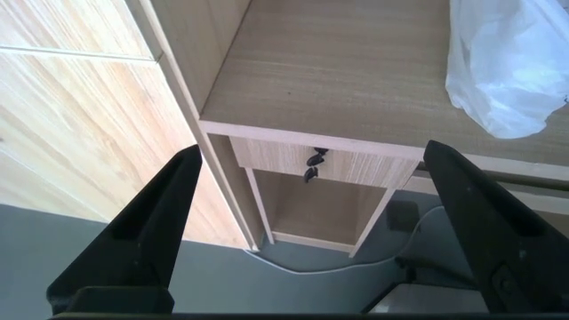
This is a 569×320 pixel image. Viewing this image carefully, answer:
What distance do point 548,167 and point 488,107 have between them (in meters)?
0.12

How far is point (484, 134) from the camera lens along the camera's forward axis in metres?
0.39

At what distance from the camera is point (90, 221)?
115.7 centimetres

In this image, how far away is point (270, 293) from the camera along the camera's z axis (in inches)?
38.33

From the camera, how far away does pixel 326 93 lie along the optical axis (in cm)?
43.2

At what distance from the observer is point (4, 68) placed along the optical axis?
0.36m

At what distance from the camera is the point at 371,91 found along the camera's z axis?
1.420ft

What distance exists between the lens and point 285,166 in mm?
507

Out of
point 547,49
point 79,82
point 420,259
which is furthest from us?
point 420,259

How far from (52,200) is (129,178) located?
45.1cm

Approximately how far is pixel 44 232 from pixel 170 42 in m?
1.24

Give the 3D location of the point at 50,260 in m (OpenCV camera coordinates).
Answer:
(-0.888, 0.348, 1.084)

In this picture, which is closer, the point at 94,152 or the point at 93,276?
the point at 93,276

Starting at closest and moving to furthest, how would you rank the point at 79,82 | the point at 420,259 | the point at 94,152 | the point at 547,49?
1. the point at 547,49
2. the point at 79,82
3. the point at 94,152
4. the point at 420,259

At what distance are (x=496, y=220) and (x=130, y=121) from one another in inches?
17.60

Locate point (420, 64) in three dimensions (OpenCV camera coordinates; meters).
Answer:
(0.213, -0.164, 0.460)

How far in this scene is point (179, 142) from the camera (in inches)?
17.74

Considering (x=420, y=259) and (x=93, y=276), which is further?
(x=420, y=259)

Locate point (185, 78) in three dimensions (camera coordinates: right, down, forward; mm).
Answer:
(-125, -110, 360)

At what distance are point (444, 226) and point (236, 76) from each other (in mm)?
965

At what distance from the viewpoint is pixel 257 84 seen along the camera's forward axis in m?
0.45

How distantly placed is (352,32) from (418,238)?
0.81m

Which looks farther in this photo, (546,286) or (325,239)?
(325,239)
